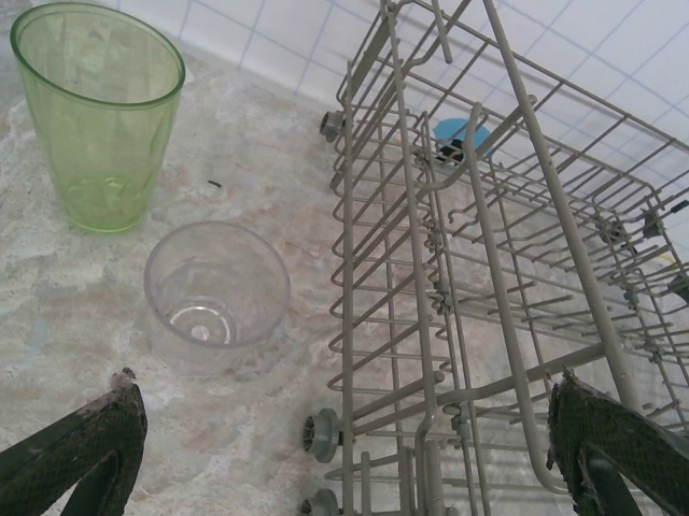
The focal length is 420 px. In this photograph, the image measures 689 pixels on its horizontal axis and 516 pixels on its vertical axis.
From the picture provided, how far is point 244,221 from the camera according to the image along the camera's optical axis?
1.261 ft

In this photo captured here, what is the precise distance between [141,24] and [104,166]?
89mm

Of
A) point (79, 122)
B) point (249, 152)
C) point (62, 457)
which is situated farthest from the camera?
point (249, 152)

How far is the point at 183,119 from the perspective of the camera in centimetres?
41.7

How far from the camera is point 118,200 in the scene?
287 millimetres

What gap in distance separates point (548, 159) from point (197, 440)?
0.262 m

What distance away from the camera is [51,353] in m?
0.267

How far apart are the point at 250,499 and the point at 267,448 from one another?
0.033m

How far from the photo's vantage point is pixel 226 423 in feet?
0.950

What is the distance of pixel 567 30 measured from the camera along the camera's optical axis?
0.459m

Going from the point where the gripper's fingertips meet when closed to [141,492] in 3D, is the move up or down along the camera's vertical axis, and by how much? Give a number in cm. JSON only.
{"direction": "down", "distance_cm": 10.6}

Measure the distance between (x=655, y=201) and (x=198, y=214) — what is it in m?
0.650

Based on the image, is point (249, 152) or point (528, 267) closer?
point (249, 152)

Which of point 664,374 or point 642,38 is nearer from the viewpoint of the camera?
point 642,38

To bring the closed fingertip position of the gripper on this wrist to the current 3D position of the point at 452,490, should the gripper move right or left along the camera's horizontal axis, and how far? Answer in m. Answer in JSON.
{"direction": "right", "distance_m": 0.086}

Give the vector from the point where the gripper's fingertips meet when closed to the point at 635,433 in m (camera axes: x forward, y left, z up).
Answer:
(-0.027, -0.047, 0.004)

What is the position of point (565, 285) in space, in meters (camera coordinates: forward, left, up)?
(0.538, -0.285, -0.033)

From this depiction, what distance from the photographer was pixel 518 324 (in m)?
0.469

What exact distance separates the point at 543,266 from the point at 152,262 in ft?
1.590

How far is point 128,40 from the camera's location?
25.8 cm

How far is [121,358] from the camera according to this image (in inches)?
11.11

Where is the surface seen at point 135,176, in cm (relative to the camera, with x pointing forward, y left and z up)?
(27.3, 13.5, 5.4)

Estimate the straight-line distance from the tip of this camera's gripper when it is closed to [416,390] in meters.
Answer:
0.113

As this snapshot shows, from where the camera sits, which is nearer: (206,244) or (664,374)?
(206,244)

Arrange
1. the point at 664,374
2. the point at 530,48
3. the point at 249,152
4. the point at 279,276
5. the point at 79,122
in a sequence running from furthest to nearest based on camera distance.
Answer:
the point at 664,374 → the point at 530,48 → the point at 249,152 → the point at 279,276 → the point at 79,122

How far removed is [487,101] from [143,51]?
419 mm

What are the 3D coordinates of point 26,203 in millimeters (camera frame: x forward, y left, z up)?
(308, 234, 42)
